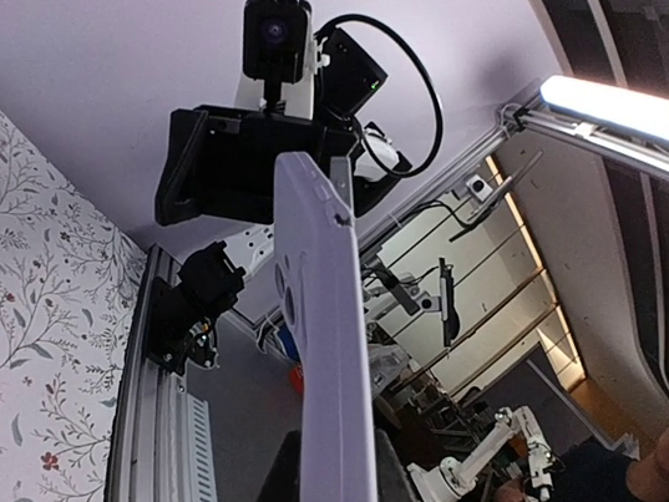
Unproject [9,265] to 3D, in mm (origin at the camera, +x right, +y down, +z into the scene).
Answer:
(-360, 21, 377)

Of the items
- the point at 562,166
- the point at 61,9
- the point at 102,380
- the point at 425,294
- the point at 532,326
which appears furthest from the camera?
the point at 532,326

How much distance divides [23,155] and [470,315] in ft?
17.585

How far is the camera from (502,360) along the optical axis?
563.0 centimetres

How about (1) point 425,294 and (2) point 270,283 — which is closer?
(2) point 270,283

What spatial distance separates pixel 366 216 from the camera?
0.868m

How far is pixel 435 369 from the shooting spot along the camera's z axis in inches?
215.80

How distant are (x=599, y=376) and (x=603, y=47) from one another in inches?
206.34

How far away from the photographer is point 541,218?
4310mm

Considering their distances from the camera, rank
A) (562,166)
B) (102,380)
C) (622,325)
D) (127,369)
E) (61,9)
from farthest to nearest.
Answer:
(622,325), (562,166), (61,9), (127,369), (102,380)

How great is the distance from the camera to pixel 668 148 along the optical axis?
0.469 m

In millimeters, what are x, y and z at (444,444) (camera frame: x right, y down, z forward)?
(914, 1624, 3244)

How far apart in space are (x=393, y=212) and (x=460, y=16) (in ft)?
1.393

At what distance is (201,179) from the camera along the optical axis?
24.6 cm

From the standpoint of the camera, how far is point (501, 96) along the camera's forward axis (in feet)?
2.696

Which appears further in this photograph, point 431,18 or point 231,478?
point 431,18

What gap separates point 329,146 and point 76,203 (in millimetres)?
549

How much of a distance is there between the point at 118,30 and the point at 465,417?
3681 mm

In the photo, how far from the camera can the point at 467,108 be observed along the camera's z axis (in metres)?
0.814

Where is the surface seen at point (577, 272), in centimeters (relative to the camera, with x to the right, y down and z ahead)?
(277.5, 26.6, 432.6)

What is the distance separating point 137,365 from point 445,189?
67.3cm

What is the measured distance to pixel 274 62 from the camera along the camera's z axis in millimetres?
219
